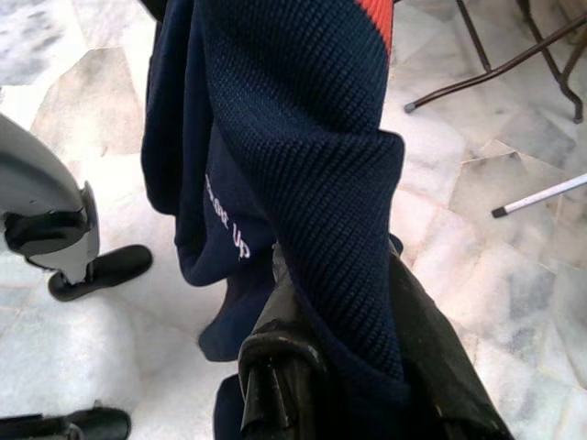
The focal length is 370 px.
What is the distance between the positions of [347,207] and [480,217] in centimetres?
103.2

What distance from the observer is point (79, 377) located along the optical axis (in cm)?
66.2

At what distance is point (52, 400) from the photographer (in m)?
0.643

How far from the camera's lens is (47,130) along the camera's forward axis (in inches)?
32.65

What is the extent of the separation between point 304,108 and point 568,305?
113.2 cm

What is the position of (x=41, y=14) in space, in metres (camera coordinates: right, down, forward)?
(-0.645, -0.512, 0.930)

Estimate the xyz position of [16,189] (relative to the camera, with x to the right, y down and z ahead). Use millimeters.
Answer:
(-262, -25, 344)

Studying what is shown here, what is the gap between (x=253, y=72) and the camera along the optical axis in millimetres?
63

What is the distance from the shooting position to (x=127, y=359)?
687 millimetres

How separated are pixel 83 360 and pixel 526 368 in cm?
94.4

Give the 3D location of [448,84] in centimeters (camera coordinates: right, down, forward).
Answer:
(47.6, -40.5, 113.7)

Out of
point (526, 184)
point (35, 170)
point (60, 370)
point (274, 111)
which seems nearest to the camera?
point (274, 111)

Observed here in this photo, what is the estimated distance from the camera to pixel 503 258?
93.8 cm

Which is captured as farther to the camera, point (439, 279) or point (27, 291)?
point (439, 279)

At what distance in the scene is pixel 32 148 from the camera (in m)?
0.348

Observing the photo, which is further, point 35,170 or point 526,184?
point 526,184

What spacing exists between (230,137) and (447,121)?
113.9 centimetres

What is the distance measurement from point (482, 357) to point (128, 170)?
0.911 metres

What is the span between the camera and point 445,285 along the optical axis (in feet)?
2.881

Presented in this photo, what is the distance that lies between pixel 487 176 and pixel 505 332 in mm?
420

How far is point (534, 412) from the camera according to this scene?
81.3 cm

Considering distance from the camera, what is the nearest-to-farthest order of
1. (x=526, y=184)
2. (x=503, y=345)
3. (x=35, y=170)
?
(x=35, y=170)
(x=503, y=345)
(x=526, y=184)

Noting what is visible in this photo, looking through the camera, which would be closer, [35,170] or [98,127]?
[35,170]
